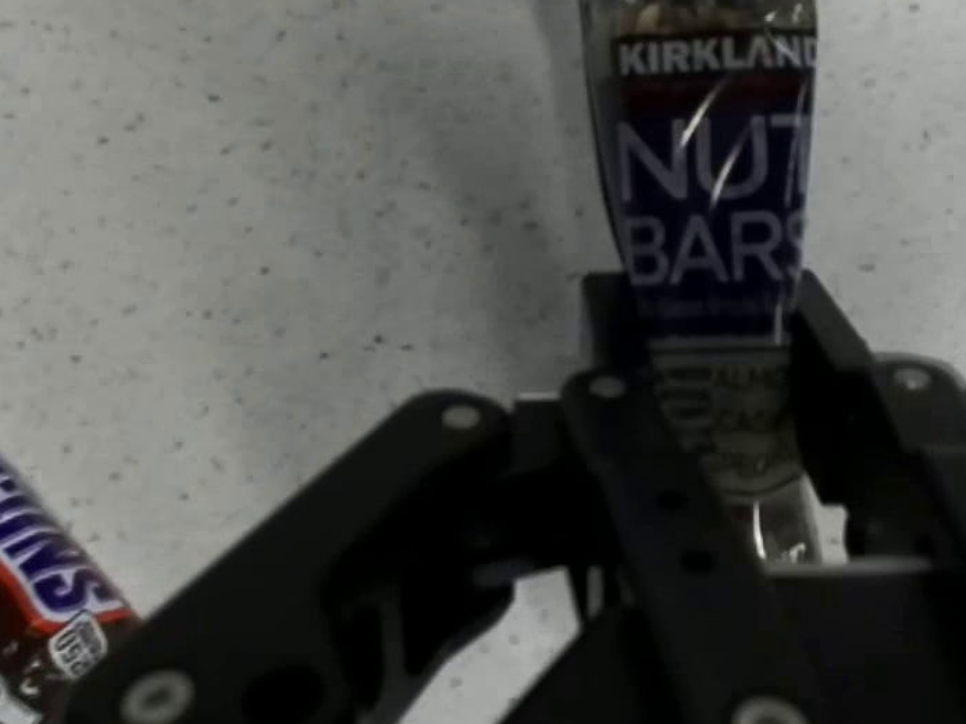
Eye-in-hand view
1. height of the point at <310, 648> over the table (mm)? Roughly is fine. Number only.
127
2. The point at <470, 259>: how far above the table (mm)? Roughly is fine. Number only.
0
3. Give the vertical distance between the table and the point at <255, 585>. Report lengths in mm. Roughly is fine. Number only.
120
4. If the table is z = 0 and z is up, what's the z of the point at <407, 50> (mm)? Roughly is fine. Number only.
0
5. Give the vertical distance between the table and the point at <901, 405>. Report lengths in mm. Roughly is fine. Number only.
84
